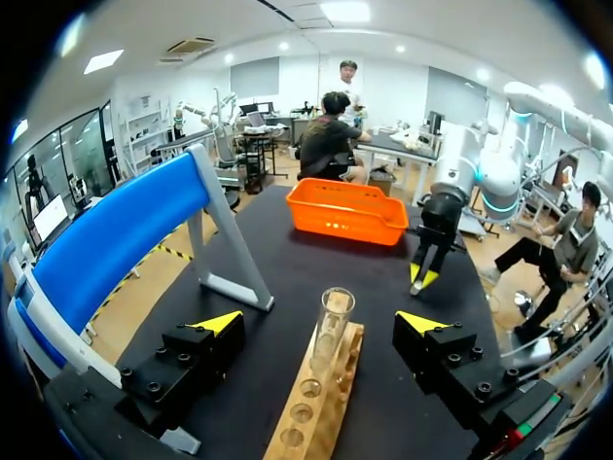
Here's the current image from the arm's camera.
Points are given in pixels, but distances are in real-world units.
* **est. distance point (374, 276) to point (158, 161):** 366 centimetres
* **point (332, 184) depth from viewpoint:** 57 centimetres
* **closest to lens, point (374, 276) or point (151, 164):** Point (374, 276)
